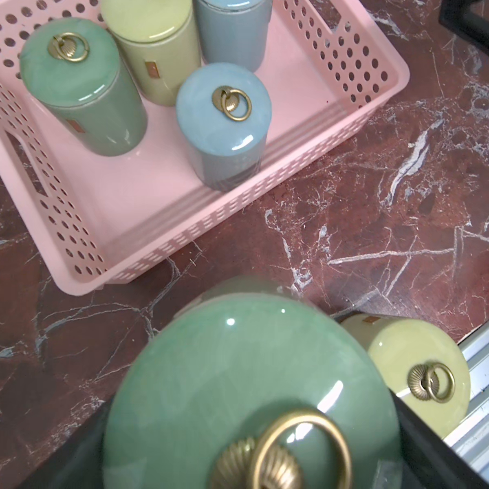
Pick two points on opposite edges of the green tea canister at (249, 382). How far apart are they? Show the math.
Physical span ~ 6.9 cm
Edge pixels: (122, 382), (384, 382)
Span in pixels = 384 - 122 = 262 px
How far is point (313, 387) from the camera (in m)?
0.065
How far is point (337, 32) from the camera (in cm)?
28.2
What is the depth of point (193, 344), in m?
0.067
